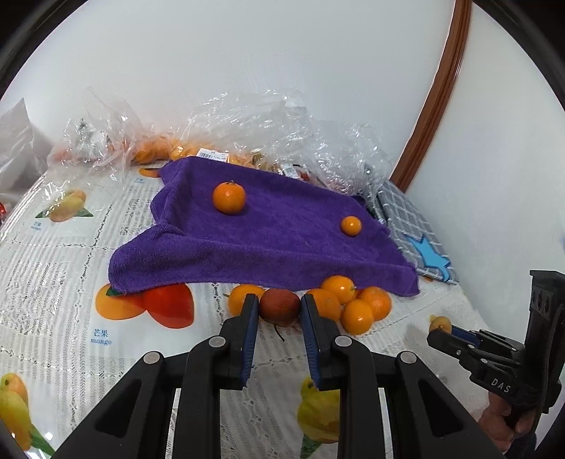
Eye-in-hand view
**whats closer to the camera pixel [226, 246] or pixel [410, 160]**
pixel [226, 246]

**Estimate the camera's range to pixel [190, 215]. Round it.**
9 inches

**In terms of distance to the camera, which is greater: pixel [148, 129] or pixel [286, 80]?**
pixel [286, 80]

